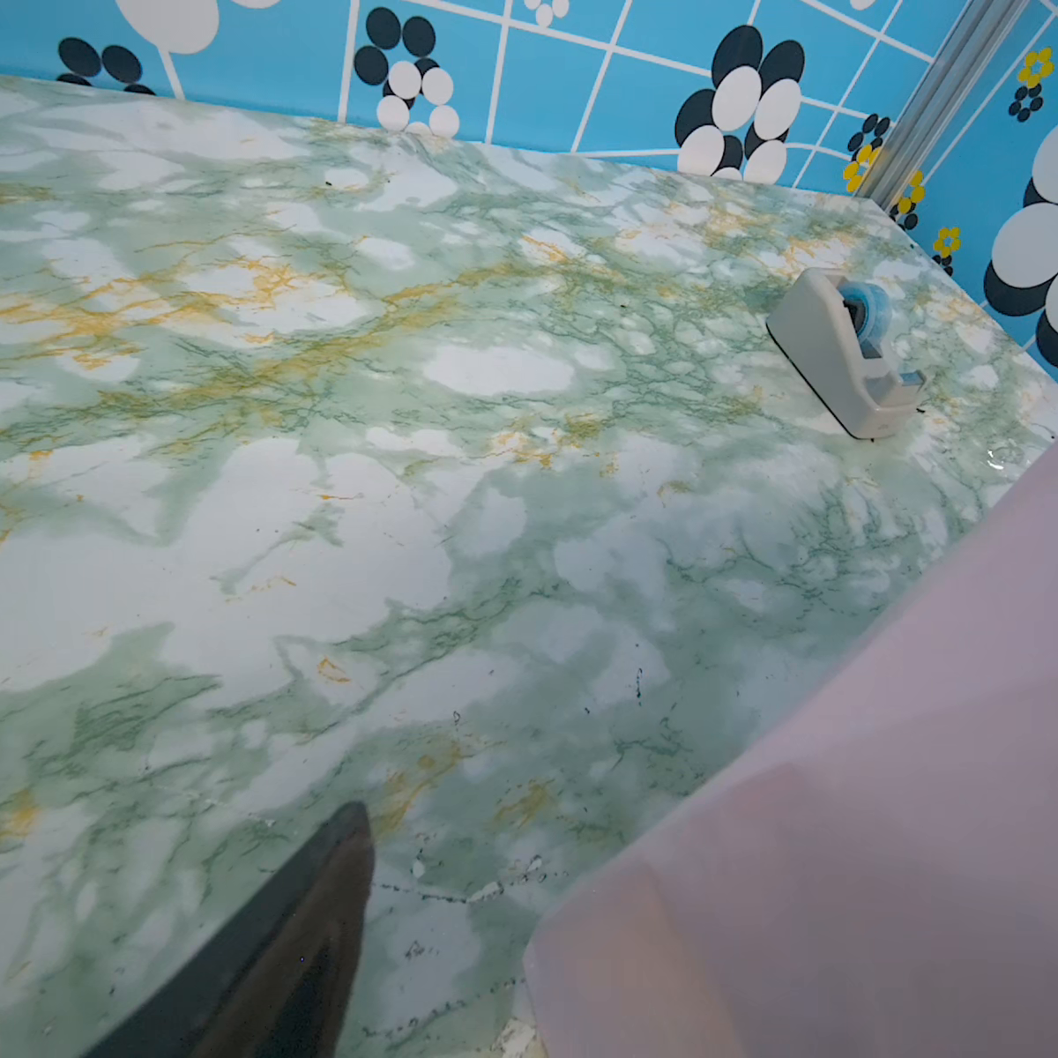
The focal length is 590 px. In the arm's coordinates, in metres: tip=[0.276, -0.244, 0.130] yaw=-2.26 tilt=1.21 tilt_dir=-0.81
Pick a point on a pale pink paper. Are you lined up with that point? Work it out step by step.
Pale pink paper: pixel (890, 890)
Spot straight below the gripper: (471, 938)
Gap right in the image ~ 0.034 m
Gap up in the image ~ -0.010 m (as if seen from straight overhead; perspective puts the point's pixel above the landing spot)
Image right, in the arm's axes = (cos(yaw), sin(yaw)) = (cos(-2.26), sin(-2.26)) = (-0.636, -0.772)
Image up, in the arm's axes = (-sin(yaw), cos(yaw)) = (0.772, -0.636)
Move = gap right * image right + gap up * image up = 0.034 * (-0.636, -0.772) + (-0.010) * (0.772, -0.636) = (-0.029, -0.020) m
New position = tip + move = (0.276, -0.244) + (-0.029, -0.020) = (0.247, -0.264) m
Length of the move = sqrt((-0.029)**2 + (-0.020)**2) = 0.035 m
Lined up (within 0.02 m)? 0.035 >= 0.02, so no
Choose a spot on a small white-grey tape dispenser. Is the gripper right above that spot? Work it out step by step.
Small white-grey tape dispenser: pixel (831, 317)
Spot straight below the gripper: (471, 938)
Gap right in the image ~ 0.189 m
Gap up in the image ~ 0.322 m
Image right, in the arm's axes = (cos(yaw), sin(yaw)) = (cos(-2.26), sin(-2.26)) = (-0.636, -0.772)
Image up, in the arm's axes = (-sin(yaw), cos(yaw)) = (0.772, -0.636)
Move = gap right * image right + gap up * image up = 0.189 * (-0.636, -0.772) + 0.322 * (0.772, -0.636) = (0.128, -0.351) m
New position = tip + move = (0.276, -0.244) + (0.128, -0.351) = (0.404, -0.595) m
Length of the move = sqrt(0.128**2 + (-0.351)**2) = 0.374 m
Lined up (within 0.02 m)? 0.374 >= 0.02, so no
